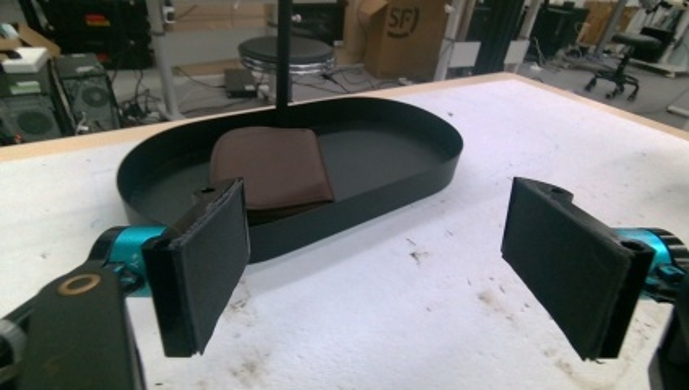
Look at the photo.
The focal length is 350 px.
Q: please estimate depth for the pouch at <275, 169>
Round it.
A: 0.3 meters
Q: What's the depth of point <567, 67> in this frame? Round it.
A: 3.6 meters
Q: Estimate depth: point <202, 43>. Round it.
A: 1.7 meters
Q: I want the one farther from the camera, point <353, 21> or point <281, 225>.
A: Point <353, 21>
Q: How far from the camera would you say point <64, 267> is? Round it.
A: 0.2 meters
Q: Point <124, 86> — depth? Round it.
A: 2.0 meters
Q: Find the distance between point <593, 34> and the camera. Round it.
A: 3.8 meters
